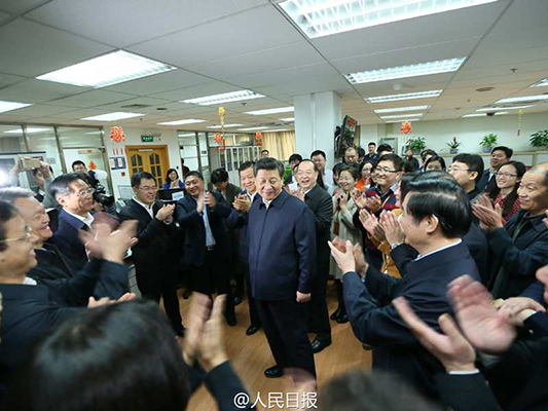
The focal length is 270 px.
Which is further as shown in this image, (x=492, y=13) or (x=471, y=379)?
(x=492, y=13)

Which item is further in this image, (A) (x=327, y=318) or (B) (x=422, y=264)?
(A) (x=327, y=318)

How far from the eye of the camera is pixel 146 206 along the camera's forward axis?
230 cm

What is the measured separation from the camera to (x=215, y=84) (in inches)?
147

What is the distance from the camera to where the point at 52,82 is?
310 centimetres

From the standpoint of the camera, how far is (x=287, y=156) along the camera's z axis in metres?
15.2

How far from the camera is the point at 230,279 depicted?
3046 mm

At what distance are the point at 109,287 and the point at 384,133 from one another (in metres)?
13.4

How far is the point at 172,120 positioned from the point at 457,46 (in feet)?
20.7

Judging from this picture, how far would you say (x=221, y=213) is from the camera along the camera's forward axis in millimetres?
2546

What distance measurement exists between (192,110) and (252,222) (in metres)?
4.63

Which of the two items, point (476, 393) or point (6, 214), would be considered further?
point (6, 214)

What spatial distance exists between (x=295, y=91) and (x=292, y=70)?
4.20 ft

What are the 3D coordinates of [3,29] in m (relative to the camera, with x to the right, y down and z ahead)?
(-1.84, -1.20, 1.84)

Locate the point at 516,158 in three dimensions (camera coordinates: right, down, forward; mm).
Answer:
(7458, -1442, 8190)

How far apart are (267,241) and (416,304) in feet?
3.18

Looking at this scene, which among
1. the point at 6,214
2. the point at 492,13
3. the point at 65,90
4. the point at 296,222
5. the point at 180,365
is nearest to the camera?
the point at 180,365

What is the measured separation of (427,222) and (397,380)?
73 cm

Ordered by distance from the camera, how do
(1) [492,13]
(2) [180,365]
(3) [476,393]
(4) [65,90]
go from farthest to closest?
(4) [65,90], (1) [492,13], (3) [476,393], (2) [180,365]

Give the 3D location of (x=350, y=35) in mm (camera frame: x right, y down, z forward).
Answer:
(674, -1507, 2366)

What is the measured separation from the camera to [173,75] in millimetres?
3174

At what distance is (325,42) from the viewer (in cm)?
249

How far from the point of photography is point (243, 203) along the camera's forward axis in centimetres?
234
